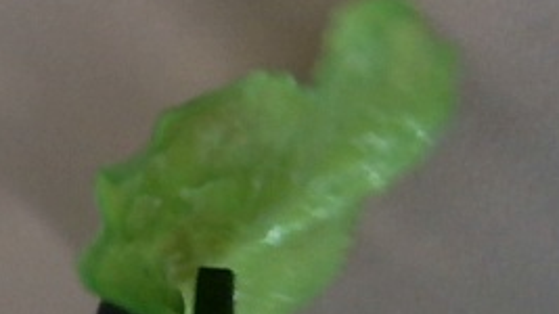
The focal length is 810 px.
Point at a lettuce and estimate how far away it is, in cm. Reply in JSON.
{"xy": [252, 181], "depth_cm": 16.3}
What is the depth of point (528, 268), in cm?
20.5
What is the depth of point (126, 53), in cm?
20.3
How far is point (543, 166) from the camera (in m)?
0.20
